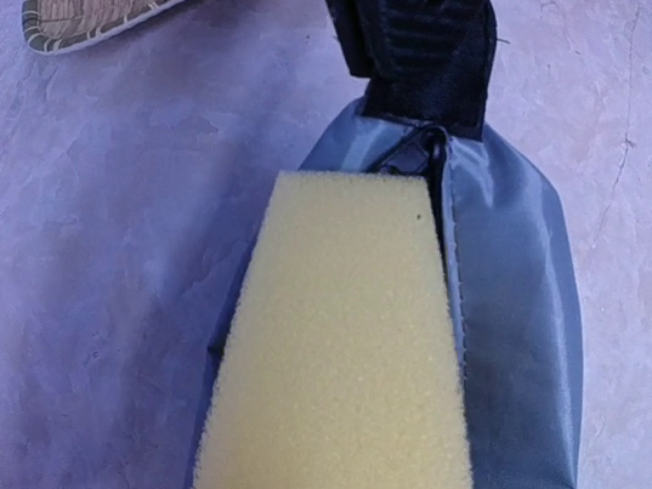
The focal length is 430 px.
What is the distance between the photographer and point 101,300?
0.184m

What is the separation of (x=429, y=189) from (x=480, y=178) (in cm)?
1.3

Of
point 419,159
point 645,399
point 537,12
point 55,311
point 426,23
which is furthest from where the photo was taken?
point 537,12

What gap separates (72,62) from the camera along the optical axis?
0.227 m

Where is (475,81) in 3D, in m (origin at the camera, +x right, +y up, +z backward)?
(0.033, 0.036, -0.086)

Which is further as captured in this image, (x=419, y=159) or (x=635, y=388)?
(x=635, y=388)

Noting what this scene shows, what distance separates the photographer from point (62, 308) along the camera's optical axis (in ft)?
0.604

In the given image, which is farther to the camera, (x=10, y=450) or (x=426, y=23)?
(x=10, y=450)

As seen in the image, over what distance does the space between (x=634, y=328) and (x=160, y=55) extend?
29.0 cm

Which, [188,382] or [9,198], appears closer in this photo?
[188,382]

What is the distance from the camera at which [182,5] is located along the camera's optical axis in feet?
0.758

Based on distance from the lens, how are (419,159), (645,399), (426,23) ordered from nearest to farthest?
1. (426,23)
2. (419,159)
3. (645,399)

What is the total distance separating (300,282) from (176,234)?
0.472ft

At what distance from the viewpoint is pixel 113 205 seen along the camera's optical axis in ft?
0.645

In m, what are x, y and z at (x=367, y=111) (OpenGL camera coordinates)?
(0.008, 0.027, -0.085)

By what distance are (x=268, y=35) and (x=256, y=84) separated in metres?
0.035

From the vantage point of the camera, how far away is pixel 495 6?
21.7 centimetres

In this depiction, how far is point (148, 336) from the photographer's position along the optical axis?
17.8 cm

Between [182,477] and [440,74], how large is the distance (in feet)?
0.588

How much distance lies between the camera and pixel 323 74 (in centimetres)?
20.9

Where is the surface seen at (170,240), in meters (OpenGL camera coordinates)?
(-0.072, 0.001, -0.189)

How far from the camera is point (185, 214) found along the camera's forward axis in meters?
0.192
